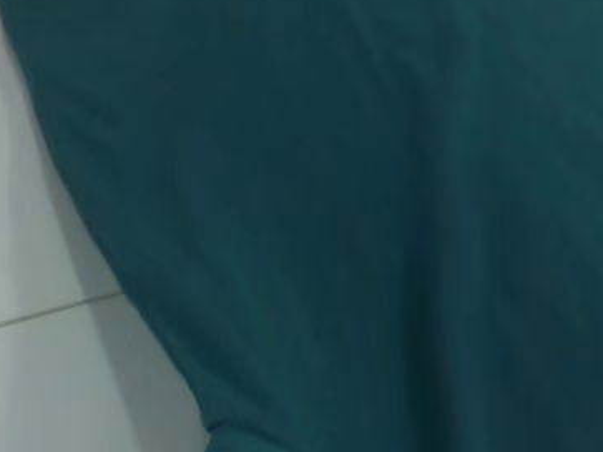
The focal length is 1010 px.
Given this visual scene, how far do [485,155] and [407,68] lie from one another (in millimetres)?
66

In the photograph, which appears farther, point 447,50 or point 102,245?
point 447,50

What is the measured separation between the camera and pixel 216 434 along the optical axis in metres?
0.362

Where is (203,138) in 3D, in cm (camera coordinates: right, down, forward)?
(-4.5, -4.0, 46.5)

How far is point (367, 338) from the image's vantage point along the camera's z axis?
1.321 feet

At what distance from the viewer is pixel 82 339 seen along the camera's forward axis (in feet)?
1.267

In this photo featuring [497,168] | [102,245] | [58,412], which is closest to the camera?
[58,412]

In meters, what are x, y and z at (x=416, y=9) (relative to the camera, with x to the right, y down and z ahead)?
(0.059, -0.113, 0.551)

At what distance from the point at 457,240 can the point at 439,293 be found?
0.106ft

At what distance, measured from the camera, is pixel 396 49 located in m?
0.527

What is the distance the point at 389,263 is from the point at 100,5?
0.208 metres

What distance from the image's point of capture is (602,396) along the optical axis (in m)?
0.399

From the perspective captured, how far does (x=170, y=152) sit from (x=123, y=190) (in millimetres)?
31

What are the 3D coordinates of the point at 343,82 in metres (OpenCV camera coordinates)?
(0.020, -0.070, 0.505)

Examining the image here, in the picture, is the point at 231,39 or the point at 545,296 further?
the point at 231,39

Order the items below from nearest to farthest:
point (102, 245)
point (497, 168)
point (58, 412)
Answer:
point (58, 412)
point (102, 245)
point (497, 168)

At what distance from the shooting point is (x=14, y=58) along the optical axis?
1.599 ft

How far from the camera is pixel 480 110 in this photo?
503 millimetres

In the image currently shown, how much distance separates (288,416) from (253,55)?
207 millimetres

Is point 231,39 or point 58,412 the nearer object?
point 58,412

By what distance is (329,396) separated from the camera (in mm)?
382

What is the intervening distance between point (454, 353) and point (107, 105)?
19.6cm

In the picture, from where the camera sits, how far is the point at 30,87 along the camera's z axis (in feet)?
1.550
